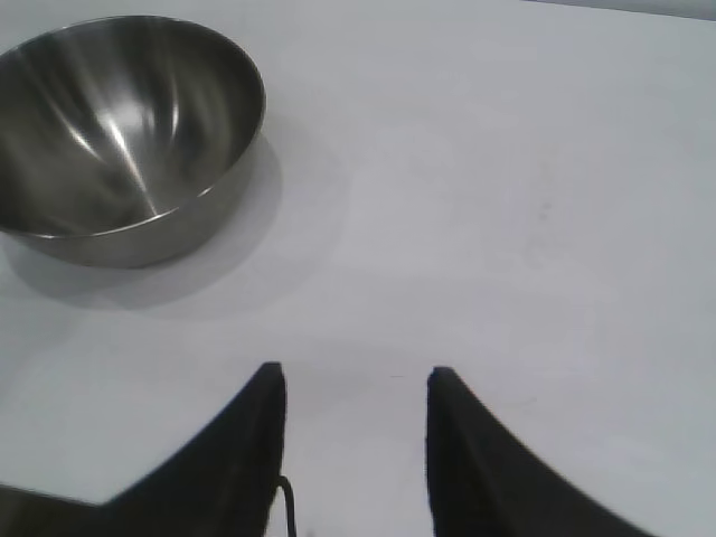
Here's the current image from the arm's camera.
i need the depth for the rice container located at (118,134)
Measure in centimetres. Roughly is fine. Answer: 35 cm.
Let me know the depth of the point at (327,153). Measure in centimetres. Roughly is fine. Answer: 36 cm.
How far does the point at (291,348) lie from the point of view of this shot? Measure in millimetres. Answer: 284 mm.
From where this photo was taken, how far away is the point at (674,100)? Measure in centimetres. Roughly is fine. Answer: 39 cm.
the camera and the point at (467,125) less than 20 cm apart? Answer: No.
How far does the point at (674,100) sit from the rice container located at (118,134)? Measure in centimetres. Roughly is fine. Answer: 36 cm.
